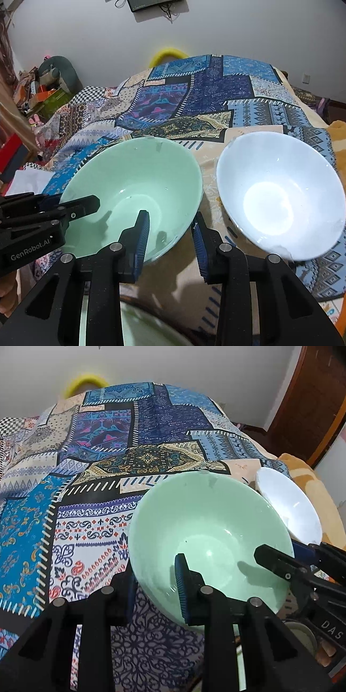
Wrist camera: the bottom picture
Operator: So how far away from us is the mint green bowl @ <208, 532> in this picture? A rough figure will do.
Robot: 17 cm
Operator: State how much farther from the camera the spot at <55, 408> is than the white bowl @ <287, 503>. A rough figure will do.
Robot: 15 cm
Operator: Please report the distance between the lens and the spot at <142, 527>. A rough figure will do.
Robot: 12 cm
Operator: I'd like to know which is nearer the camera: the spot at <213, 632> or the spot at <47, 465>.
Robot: the spot at <213, 632>
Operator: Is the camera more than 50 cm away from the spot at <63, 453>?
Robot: no
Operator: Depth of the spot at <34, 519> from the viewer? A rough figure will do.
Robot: 16 cm
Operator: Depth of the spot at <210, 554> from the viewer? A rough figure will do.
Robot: 16 cm
